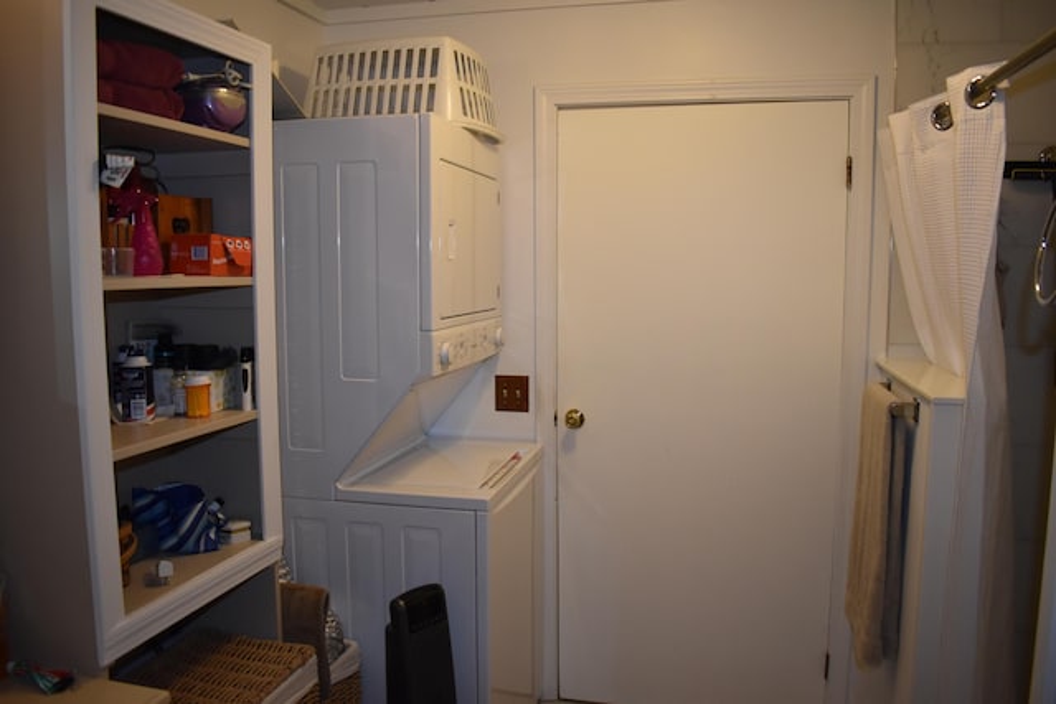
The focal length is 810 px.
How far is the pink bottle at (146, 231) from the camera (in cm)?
152.1
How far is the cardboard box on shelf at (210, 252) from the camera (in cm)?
162.1
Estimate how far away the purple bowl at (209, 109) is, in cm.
163.0
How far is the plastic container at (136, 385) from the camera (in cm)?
157.8
